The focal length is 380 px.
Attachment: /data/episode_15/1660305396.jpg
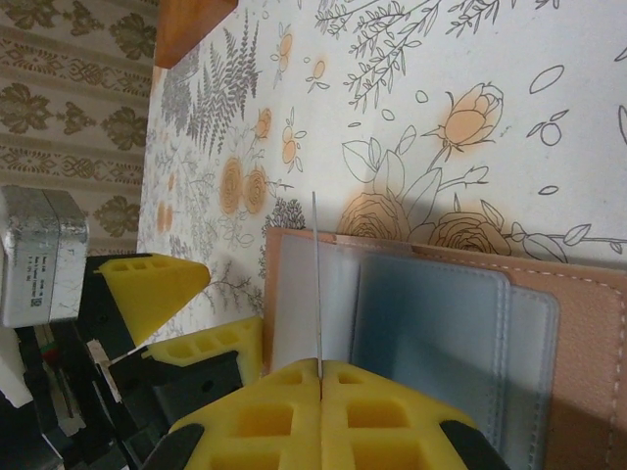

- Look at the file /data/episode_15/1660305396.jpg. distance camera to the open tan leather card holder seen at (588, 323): 7.1 cm
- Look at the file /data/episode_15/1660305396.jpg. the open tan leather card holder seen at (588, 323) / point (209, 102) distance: 30.7 cm
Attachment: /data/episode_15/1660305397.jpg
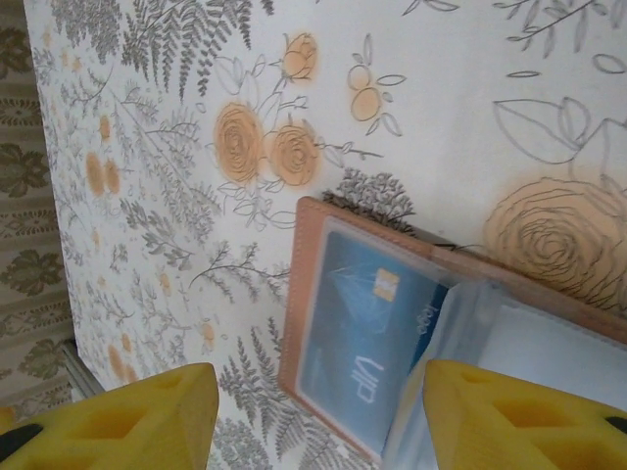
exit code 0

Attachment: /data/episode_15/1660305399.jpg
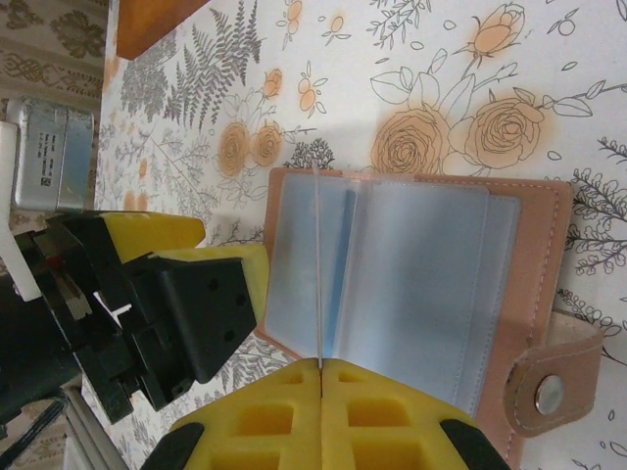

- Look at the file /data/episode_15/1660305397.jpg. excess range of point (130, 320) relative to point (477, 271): 23.2 cm
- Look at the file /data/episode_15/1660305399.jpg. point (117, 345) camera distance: 15.1 cm
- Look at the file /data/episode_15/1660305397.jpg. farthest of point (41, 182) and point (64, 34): Point (41, 182)
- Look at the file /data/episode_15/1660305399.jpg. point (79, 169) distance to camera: 15.2 cm
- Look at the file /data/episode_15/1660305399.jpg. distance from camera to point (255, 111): 25.7 cm
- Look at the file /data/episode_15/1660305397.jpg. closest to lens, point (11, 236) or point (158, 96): Point (158, 96)
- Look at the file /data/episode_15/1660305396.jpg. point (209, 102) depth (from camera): 31.4 cm
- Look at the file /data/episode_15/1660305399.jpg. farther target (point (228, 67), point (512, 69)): Point (228, 67)
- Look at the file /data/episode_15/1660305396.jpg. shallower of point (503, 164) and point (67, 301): Point (503, 164)
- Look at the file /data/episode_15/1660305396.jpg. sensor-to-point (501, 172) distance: 10.1 cm
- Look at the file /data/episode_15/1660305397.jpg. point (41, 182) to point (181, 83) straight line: 40.1 cm
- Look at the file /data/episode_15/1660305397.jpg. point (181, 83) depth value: 21.8 cm
